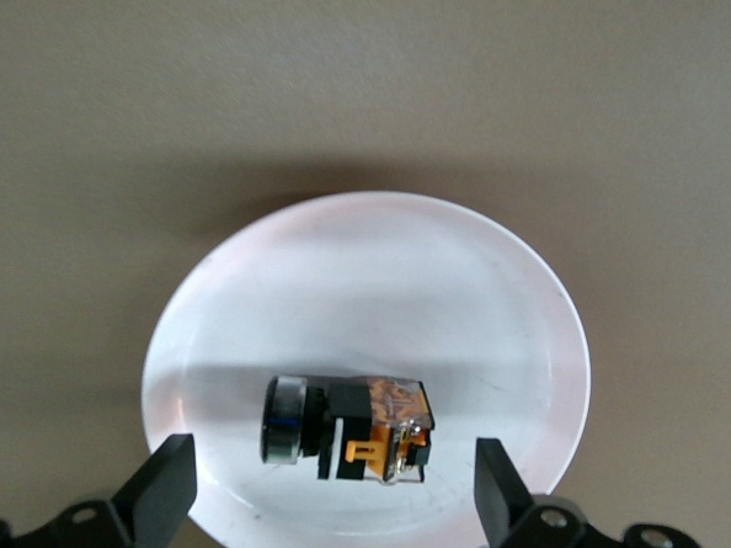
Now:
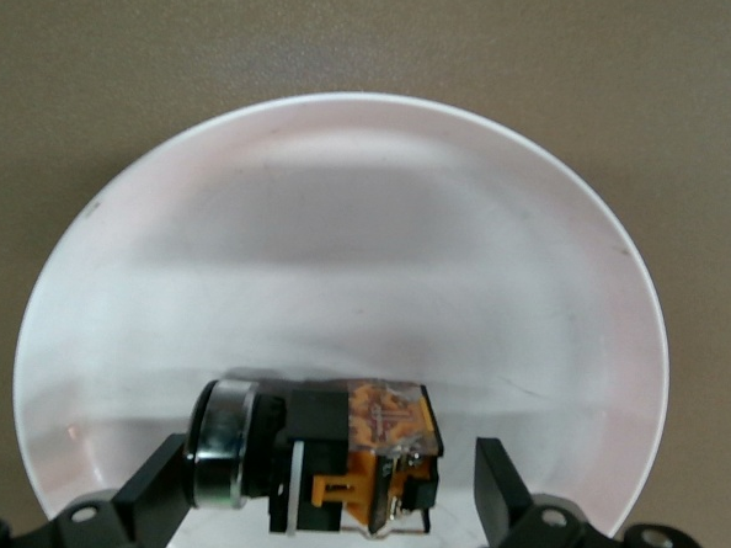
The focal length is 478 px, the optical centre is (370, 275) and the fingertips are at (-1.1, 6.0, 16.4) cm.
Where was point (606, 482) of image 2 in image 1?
[551, 448]
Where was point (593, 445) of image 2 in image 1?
[541, 424]
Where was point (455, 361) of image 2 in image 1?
[444, 363]
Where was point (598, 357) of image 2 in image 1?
[545, 366]
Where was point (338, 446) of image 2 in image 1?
[364, 422]
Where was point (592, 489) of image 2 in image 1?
[540, 454]
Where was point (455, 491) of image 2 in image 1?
[442, 459]
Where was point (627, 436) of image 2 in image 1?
[563, 418]
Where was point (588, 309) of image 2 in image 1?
[538, 331]
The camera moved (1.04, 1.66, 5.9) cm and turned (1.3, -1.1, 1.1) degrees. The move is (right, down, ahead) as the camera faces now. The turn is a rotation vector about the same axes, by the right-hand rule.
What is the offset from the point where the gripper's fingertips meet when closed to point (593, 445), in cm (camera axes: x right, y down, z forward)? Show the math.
Same point in image 1: (541, 424)
Lens distortion: small
Without the rotation = (541, 424) rotated by (-1.3, 1.1, -1.1) degrees = (556, 434)
Disparity in x = 556 - 593 = -37 px
Pixels from centre = 556 - 370 = 186 px
Depth = (focal length × move right - pixels from centre × move ahead) / disparity = (478 × 1.04 - 186 × 5.9) / (-37) = (497.12 - 1097.4) / (-37) = -600.28 / (-37) = 16.2 cm
Right of the camera = (x - centre x) × depth / focal length = (593 - 370) × 16.2 / 478 = 7.6 cm
Down from the camera = (y - centre y) × depth / focal length = (445 - 275) × 16.2 / 478 = 5.8 cm
From the fingertips = (right, down, depth) - fingertips = (7.6, 5.8, 16.2) - (-1.1, 6.0, 16.4) = (8.7, -0.2, -0.2) cm
Is that point where the fingertips would close? no
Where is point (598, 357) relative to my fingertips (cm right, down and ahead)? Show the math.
Same point in image 1: (545, 366)
Lens distortion: small
Without the rotation = (545, 366) rotated by (-1.3, 1.1, -1.1) degrees = (558, 374)
Disparity in x = 558 - 598 = -40 px
Pixels from centre = 558 - 370 = 188 px
Depth = (focal length × move right - pixels from centre × move ahead) / disparity = (478 × 1.04 - 188 × 5.9) / (-40) = (497.12 - 1109.2) / (-40) = -612.08 / (-40) = 15.3 cm
Right of the camera = (x - centre x) × depth / focal length = (598 - 370) × 15.3 / 478 = 7.3 cm
Down from the camera = (y - centre y) × depth / focal length = (357 - 275) × 15.3 / 478 = 2.6 cm
From the fingertips = (right, down, depth) - fingertips = (7.3, 2.6, 15.3) - (-1.1, 6.0, 16.4) = (8.4, -3.4, -1.1) cm
Is that point where the fingertips would close? no
